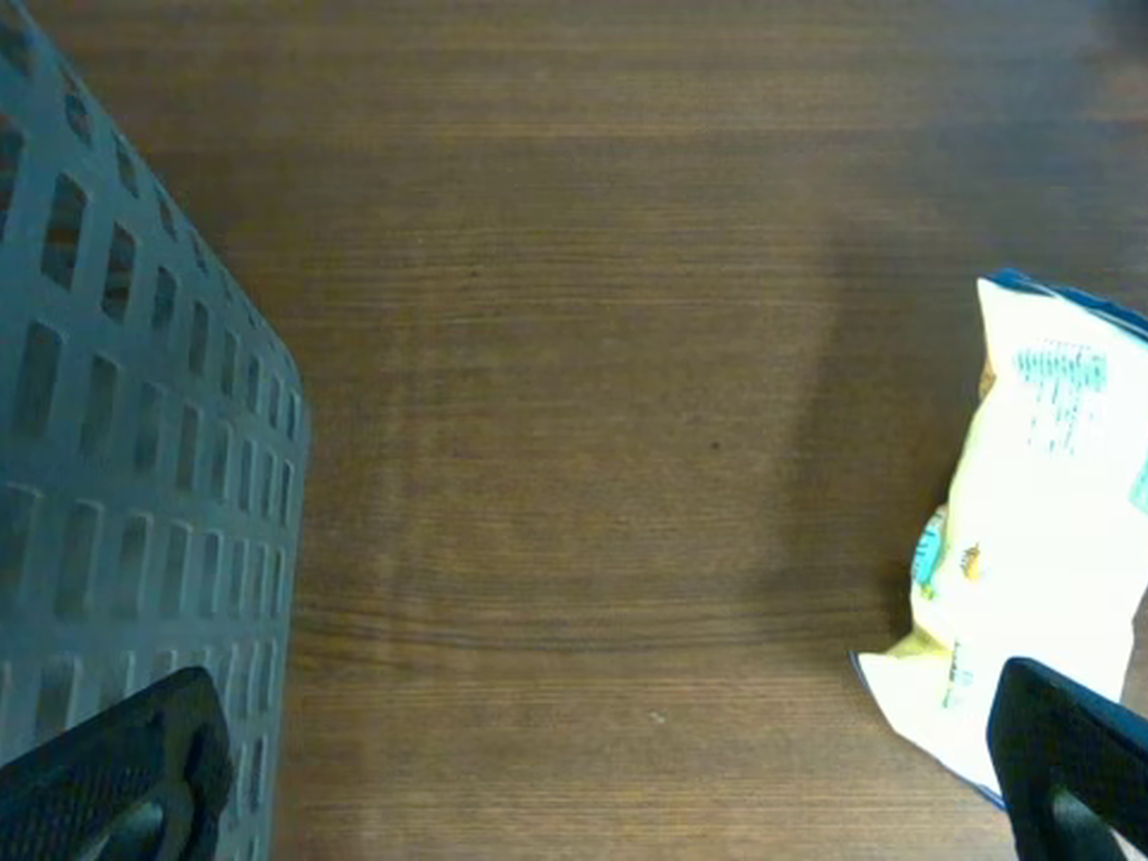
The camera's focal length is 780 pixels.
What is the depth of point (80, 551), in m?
0.19
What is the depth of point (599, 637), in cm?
36.2
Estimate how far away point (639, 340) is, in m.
0.40
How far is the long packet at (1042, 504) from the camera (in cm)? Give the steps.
True size ≈ 20.4 cm
Endpoints: (946, 763), (1117, 306)
Size in pixels = √((1117 − 946)² + (763 − 306)²) = 488 px
Depth = focal length × true size / size in pixels = 780 × 20.4 / 488 = 32.6 cm
